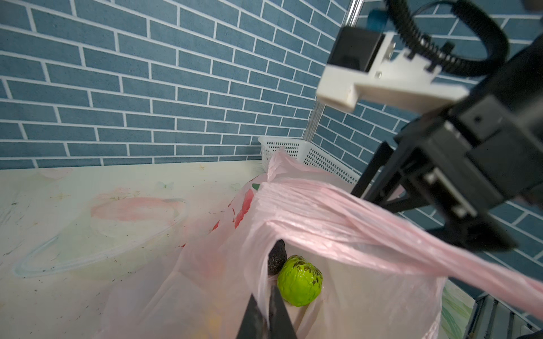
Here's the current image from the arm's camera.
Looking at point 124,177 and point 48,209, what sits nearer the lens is point 48,209.
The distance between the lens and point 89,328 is 0.243 meters.
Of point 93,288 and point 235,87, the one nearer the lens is point 93,288.
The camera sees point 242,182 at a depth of 0.607 meters.
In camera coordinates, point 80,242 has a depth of 0.326 meters.
